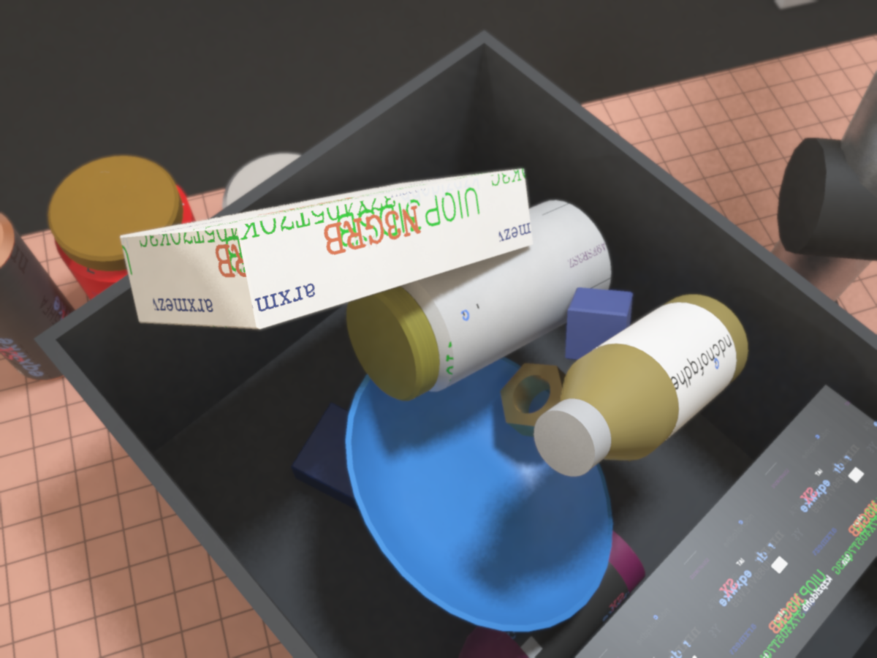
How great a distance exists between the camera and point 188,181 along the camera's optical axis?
1.43 metres

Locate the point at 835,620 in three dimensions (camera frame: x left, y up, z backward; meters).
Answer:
(-0.241, -0.177, -0.512)

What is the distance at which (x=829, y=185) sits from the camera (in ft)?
1.44

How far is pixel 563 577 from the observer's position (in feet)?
1.53

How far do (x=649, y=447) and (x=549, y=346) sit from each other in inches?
8.84

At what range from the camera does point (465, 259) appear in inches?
15.93

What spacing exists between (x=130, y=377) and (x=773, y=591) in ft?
1.12

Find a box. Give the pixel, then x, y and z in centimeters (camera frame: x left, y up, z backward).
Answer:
[322,250], at (4.7, 3.2, -33.9)

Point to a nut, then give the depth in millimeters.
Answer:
[527, 391], 508 millimeters

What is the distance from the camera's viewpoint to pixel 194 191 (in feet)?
4.65

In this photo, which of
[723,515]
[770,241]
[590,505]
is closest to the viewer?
[723,515]

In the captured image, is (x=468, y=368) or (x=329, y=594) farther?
(x=329, y=594)

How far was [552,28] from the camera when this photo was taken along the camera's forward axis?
161.3 cm

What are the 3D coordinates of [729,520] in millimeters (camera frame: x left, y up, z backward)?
(-130, -86, -378)

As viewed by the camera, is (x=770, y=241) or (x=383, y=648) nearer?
(x=383, y=648)

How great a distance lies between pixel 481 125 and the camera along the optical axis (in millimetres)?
551

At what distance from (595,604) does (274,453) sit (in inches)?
8.73

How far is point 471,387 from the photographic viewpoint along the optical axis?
0.51m

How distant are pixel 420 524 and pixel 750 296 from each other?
0.22m
